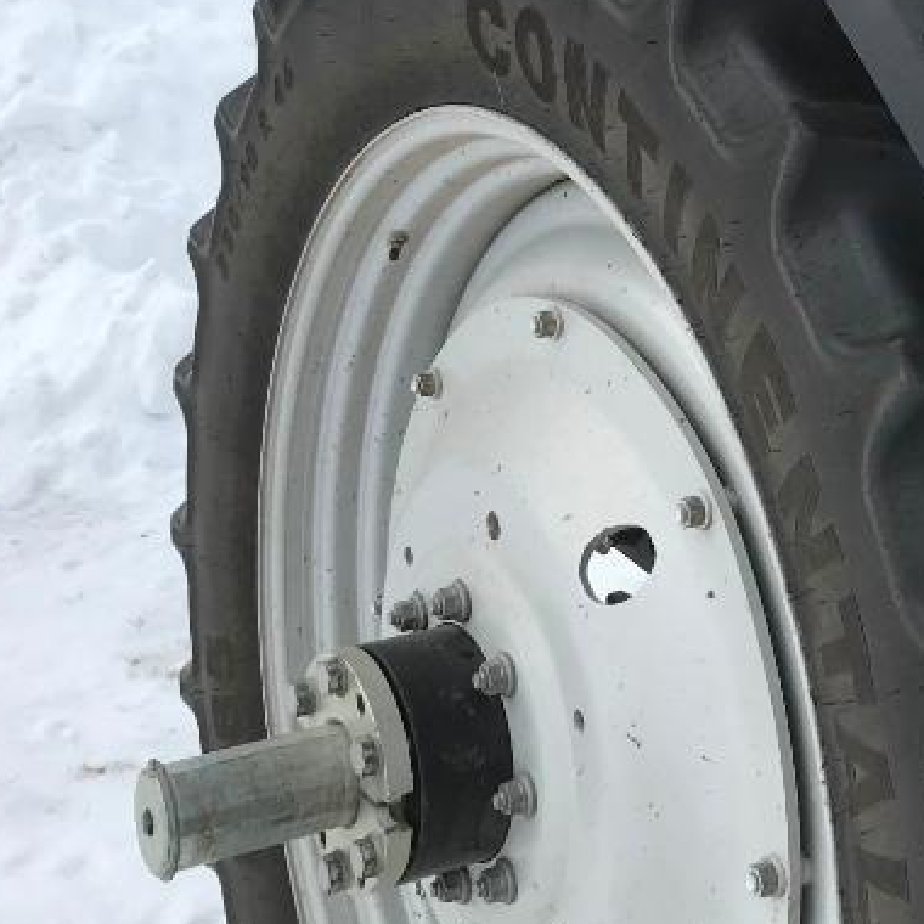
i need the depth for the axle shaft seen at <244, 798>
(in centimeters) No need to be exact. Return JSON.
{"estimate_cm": 298}
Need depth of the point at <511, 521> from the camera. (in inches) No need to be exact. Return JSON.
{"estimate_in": 118}
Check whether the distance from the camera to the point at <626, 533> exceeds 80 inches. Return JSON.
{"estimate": true}
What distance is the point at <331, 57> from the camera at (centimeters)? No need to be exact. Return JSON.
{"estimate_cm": 316}
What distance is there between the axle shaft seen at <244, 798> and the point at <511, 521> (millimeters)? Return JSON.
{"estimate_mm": 327}
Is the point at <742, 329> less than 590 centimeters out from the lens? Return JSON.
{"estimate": true}
